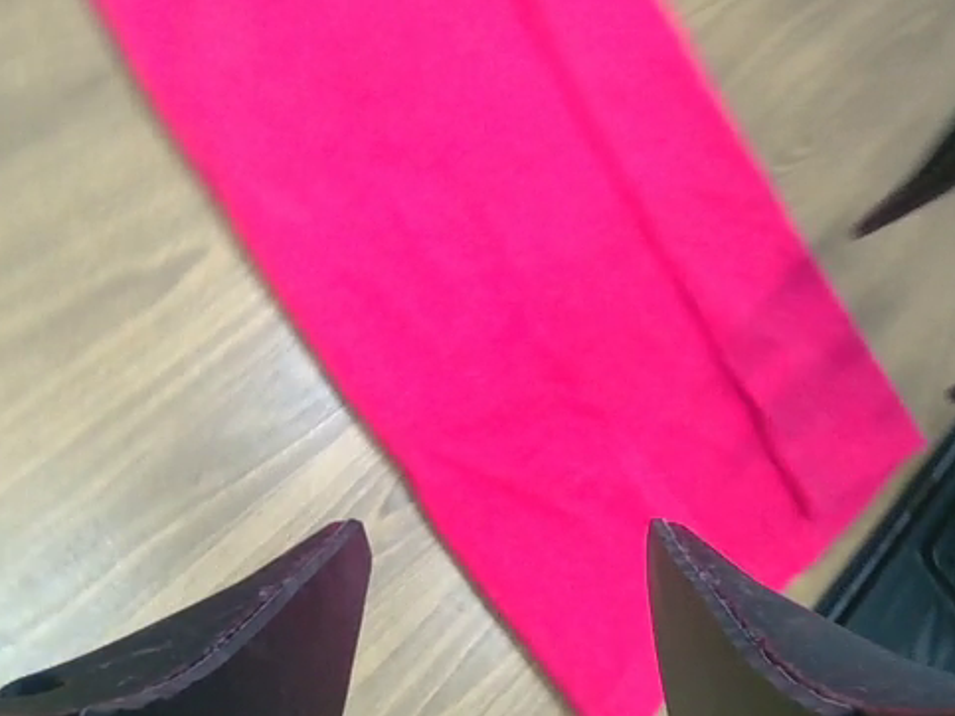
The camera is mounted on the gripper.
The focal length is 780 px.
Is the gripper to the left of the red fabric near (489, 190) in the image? no
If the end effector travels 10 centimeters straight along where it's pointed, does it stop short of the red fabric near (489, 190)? yes
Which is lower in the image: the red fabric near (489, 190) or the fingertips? the fingertips
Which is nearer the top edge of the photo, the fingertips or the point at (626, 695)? the fingertips
